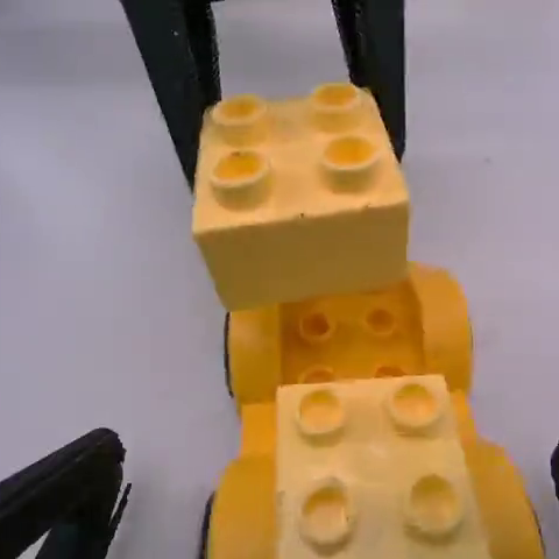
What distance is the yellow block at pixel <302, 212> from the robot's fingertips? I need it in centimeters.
5.4

